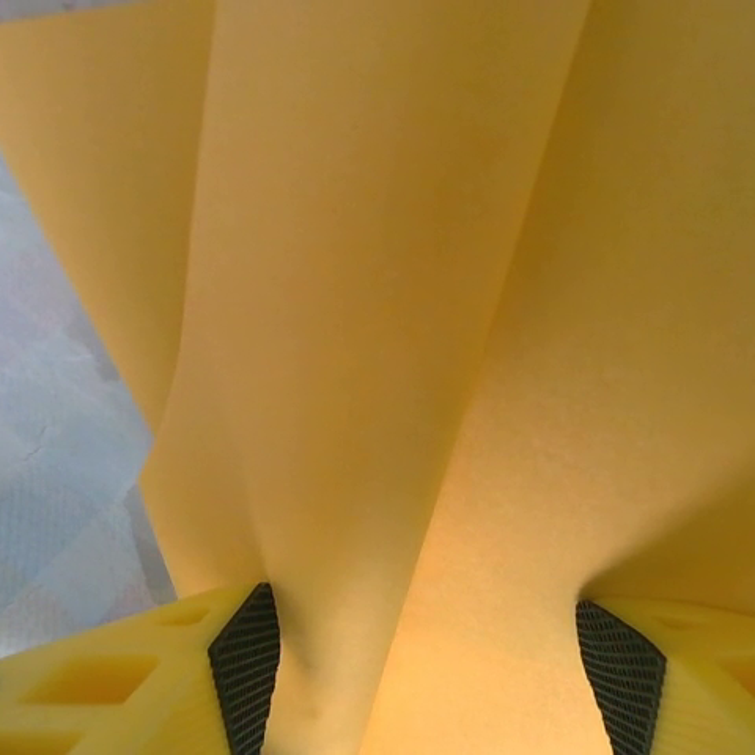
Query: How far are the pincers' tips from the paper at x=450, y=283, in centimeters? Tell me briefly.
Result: The Euclidean distance from the gripper fingertips to the paper at x=450, y=283 is 5.5 centimeters.
